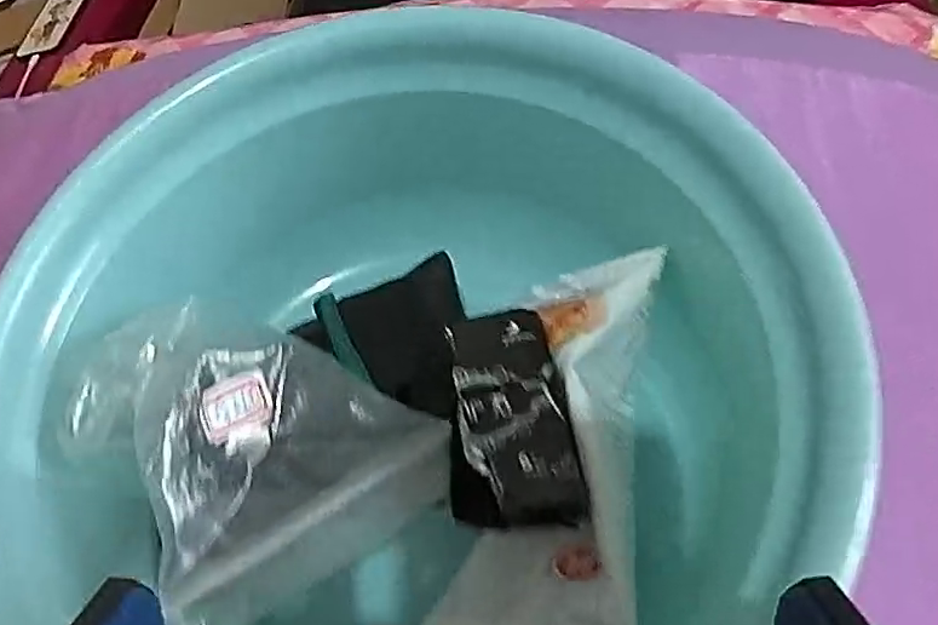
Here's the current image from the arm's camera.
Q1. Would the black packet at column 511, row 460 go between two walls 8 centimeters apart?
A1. Yep

